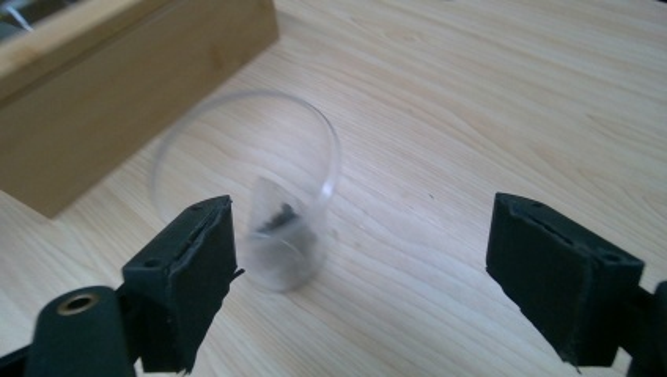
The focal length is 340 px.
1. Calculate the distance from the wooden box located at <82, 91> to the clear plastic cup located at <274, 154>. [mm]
119
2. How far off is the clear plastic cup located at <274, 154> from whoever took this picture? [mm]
244
